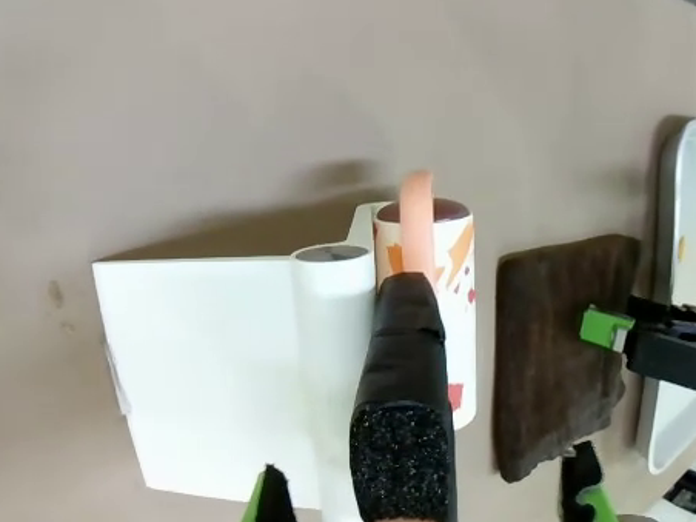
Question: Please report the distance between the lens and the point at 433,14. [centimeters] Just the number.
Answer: 27.1

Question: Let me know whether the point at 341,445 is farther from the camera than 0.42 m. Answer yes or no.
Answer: no

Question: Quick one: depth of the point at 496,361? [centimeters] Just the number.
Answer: 34.7

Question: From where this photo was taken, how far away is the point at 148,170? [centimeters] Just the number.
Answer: 20.7

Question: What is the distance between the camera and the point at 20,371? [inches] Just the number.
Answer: 7.5

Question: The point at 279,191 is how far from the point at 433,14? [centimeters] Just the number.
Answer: 12.7

